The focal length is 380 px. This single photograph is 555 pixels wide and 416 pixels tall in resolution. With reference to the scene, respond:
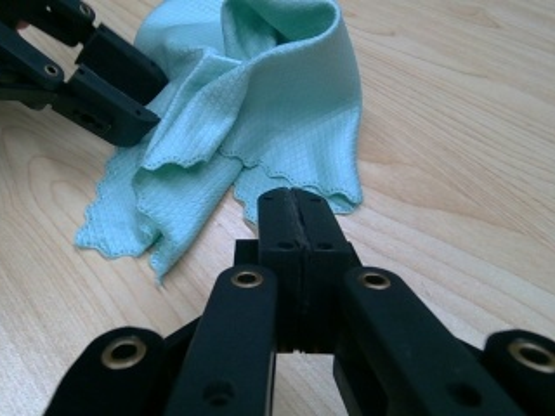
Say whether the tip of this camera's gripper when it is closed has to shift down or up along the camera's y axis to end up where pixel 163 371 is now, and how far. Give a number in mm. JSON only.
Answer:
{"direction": "down", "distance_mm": 18}

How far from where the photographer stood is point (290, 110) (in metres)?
0.182

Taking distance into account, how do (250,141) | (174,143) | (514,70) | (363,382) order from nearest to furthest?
(363,382) → (174,143) → (250,141) → (514,70)

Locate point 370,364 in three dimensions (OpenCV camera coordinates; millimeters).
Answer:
(15, 25, 61)

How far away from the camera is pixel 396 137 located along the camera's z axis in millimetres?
199

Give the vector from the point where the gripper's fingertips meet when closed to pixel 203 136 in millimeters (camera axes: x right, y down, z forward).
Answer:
(-36, -38, 53)

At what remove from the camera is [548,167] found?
0.193 metres

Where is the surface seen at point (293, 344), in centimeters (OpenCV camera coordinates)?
(0.3, 2.9, 8.0)

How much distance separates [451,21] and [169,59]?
0.204m

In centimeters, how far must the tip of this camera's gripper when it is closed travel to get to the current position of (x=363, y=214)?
6.7

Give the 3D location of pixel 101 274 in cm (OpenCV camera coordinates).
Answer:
(-6.9, 2.6, 14.5)

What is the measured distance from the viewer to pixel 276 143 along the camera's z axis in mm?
184

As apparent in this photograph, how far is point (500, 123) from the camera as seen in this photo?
210mm

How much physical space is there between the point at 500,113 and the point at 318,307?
7.56 inches

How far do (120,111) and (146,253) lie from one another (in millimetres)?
64

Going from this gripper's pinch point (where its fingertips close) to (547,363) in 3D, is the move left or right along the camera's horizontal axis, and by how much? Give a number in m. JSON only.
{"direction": "right", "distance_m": 0.037}

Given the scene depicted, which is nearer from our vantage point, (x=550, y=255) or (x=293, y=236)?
(x=293, y=236)

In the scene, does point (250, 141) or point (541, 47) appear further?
point (541, 47)

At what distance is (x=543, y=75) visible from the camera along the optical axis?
0.239 m

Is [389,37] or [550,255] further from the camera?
[389,37]

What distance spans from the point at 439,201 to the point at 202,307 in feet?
0.379

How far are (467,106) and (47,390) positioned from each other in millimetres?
238

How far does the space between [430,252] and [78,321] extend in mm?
141

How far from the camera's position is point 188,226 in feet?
0.503

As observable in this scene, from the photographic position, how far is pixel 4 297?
5.39 inches

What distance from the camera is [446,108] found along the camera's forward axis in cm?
21.5

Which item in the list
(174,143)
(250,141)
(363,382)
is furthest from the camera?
(250,141)
